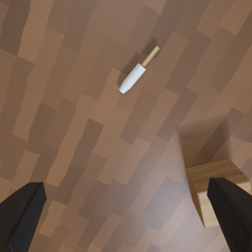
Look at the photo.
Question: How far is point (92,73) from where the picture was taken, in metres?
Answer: It's about 0.161 metres away.

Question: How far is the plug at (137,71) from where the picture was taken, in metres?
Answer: It's about 0.153 metres away.

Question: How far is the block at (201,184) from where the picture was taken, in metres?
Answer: It's about 0.164 metres away.

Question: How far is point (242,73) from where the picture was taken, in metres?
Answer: It's about 0.160 metres away.

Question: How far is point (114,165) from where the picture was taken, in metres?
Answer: It's about 0.189 metres away.

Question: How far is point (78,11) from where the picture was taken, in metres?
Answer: It's about 0.146 metres away.

